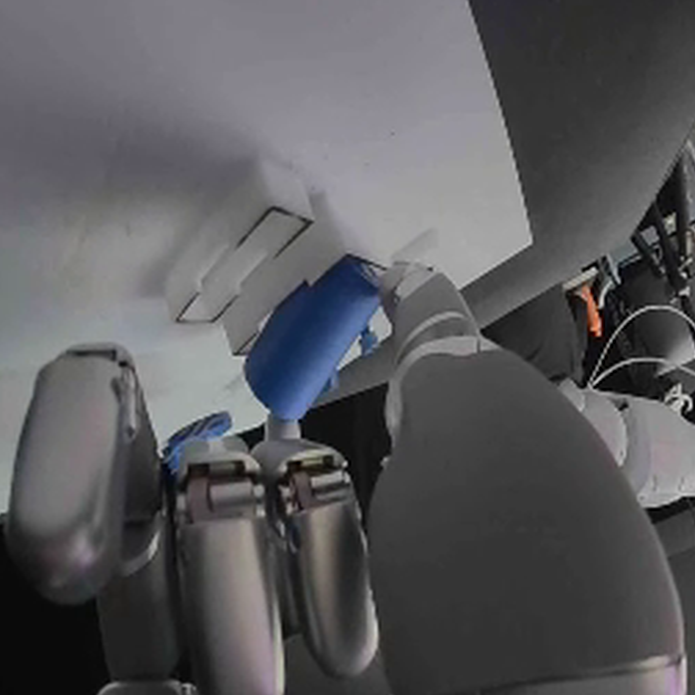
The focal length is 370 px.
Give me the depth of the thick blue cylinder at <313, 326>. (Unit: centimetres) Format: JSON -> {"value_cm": 13.6}
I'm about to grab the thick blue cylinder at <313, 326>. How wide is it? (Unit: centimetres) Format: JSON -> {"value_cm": 2.9}
